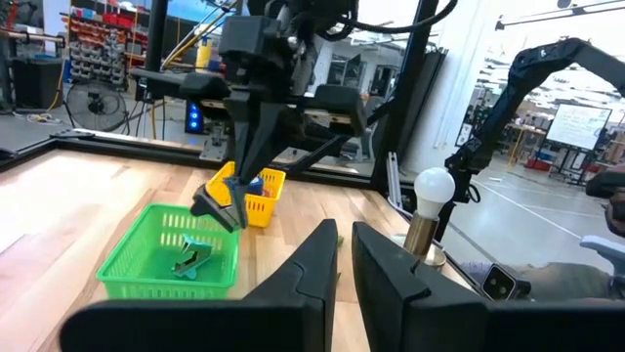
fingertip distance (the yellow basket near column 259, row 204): 44.0cm
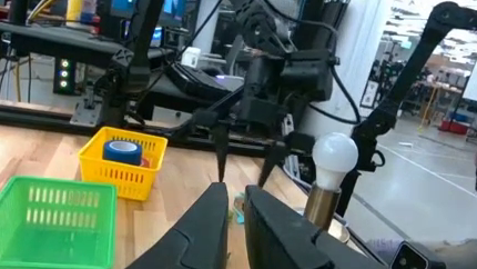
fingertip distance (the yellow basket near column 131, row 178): 44.6cm
